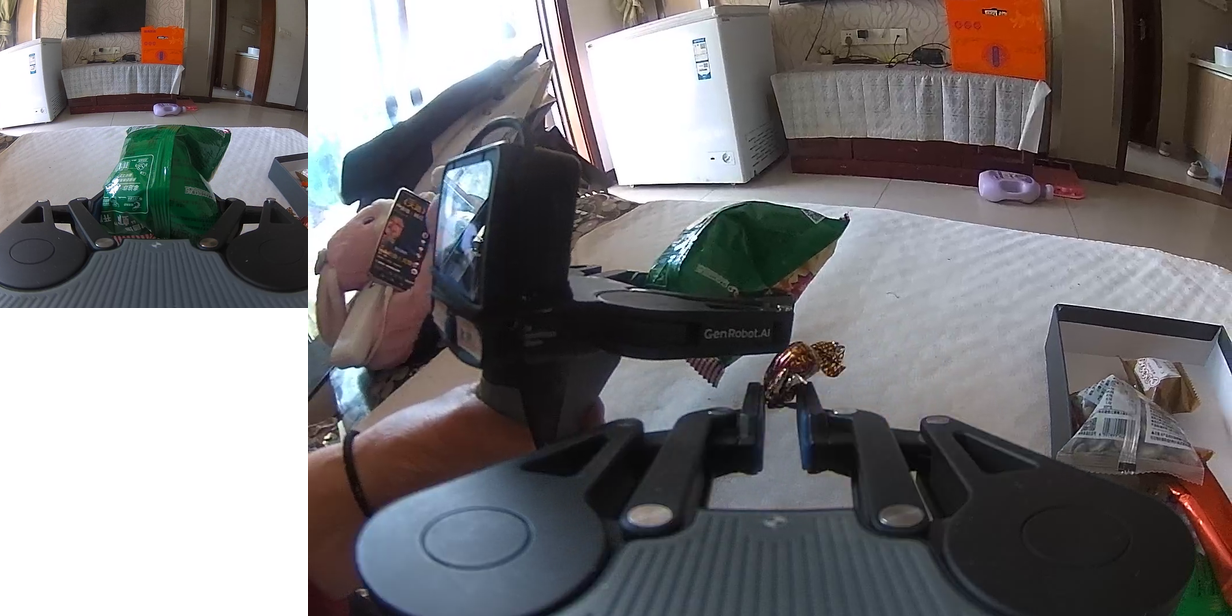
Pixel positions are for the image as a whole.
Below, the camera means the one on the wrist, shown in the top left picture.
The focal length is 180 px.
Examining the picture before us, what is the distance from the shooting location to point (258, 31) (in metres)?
2.67

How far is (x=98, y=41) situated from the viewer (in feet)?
5.66

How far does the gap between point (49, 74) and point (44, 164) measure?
1.59 meters

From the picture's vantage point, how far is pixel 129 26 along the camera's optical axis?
1618 millimetres

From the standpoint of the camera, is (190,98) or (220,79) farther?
(220,79)

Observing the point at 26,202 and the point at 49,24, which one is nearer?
the point at 26,202

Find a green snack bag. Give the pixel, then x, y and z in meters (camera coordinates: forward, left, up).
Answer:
[169, 170], at (0.098, -0.009, -0.009)

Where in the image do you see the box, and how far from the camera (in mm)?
(283, 170), 238 mm

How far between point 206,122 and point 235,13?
293.8 centimetres

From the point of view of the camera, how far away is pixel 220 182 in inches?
10.91

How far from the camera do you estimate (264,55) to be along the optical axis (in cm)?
202.9

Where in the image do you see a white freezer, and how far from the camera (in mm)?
(25, 83), 1282 mm

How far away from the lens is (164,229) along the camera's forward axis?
0.300ft

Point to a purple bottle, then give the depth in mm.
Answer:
(168, 110), 1716 mm

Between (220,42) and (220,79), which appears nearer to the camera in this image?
(220,42)

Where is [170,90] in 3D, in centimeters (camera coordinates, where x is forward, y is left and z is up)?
(173.9, -16.9, 66.1)

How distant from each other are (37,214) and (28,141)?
394mm

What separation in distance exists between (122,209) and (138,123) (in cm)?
153.0

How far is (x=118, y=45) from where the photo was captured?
178.3 cm

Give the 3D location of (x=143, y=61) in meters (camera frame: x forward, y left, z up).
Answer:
(1.593, 0.109, 0.927)

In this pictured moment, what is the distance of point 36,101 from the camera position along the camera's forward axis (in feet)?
4.62
